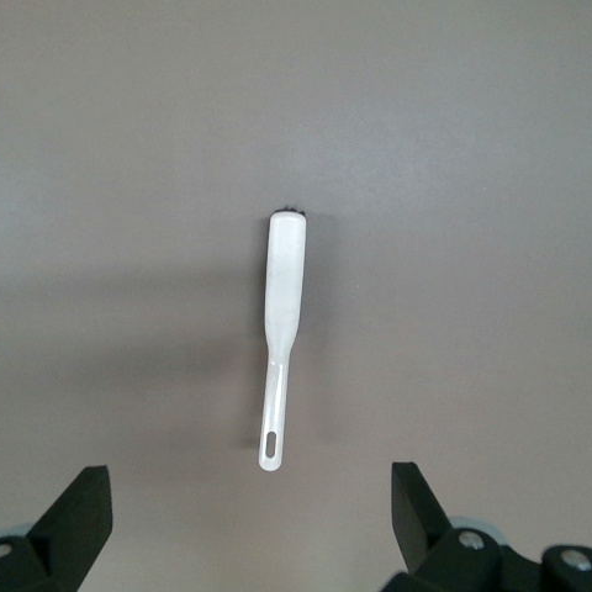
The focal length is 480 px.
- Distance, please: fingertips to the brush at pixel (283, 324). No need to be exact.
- 35 cm
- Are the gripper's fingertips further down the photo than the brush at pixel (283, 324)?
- yes
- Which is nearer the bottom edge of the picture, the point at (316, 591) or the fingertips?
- the point at (316, 591)
